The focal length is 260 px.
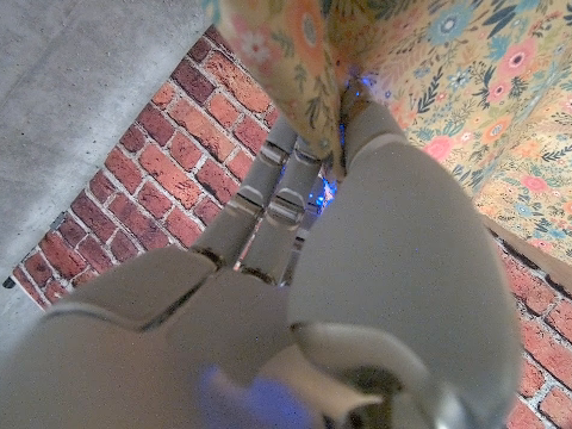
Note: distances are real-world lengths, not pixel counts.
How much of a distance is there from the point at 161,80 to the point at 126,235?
1.249ft

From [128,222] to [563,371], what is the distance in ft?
3.400

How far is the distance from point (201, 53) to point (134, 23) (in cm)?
15.2

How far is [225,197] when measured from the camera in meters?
0.677

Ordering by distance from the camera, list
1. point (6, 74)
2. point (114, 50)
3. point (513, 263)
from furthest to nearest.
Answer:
1. point (114, 50)
2. point (6, 74)
3. point (513, 263)

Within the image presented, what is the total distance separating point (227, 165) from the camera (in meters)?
0.684

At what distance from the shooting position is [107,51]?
696mm

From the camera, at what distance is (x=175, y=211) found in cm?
70.8

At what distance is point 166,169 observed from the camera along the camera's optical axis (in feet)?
2.371

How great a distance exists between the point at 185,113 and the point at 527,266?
2.814 feet

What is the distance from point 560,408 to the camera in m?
0.454

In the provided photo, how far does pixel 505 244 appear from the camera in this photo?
1.659ft

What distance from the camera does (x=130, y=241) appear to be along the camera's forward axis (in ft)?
2.410

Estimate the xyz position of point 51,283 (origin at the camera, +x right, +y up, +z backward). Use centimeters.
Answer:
(-60.0, -16.8, -77.6)

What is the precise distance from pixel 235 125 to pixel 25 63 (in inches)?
15.71

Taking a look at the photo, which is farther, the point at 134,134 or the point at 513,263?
the point at 134,134

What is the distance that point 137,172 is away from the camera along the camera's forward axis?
74.3 centimetres

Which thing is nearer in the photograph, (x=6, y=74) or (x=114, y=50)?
(x=6, y=74)

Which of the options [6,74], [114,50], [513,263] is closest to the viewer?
[513,263]

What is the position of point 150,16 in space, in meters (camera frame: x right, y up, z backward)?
(-0.322, 0.446, -0.714)

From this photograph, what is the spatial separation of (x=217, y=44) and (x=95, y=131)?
386mm

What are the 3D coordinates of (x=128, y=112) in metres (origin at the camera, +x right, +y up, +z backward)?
(-0.408, 0.246, -0.772)

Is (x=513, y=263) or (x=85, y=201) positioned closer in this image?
(x=513, y=263)
